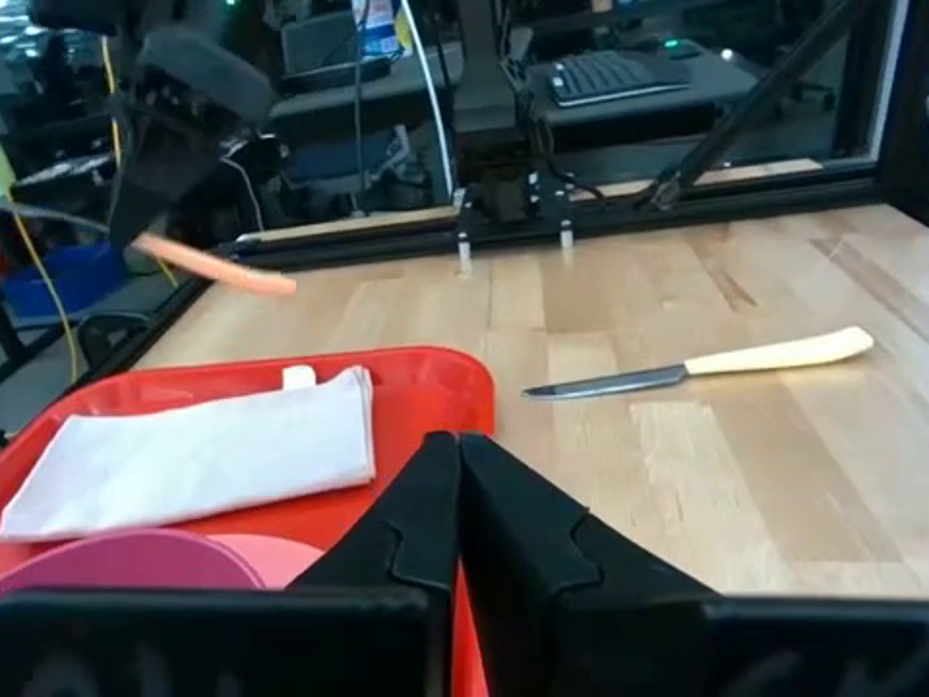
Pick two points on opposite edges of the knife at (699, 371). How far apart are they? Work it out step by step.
Actual span ~ 20.4 cm
Edge pixels: (548, 400), (871, 339)
Span in pixels = sqrt((871 - 548)**2 + (400 - 339)**2) = 329 px
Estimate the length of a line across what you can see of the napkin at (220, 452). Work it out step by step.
Actual span ~ 22.7 cm
Edge pixels: (19, 488), (370, 426)
Span in pixels = sqrt((370 - 19)**2 + (488 - 426)**2) = 356 px
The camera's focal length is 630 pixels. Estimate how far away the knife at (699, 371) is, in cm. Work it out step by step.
Depth = focal length * actual span / span in pixels = 630 * 20.4 / 329 = 39.1 cm
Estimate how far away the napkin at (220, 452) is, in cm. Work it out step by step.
Depth = focal length * actual span / span in pixels = 630 * 22.7 / 356 = 40.2 cm
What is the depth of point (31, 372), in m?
2.545
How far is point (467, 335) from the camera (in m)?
0.523
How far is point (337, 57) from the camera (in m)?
1.092
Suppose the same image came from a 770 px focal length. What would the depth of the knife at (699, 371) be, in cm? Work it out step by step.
Depth = focal length * actual span / span in pixels = 770 * 20.4 / 329 = 47.7 cm
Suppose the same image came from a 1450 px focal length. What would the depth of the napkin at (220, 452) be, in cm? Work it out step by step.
Depth = focal length * actual span / span in pixels = 1450 * 22.7 / 356 = 92.5 cm
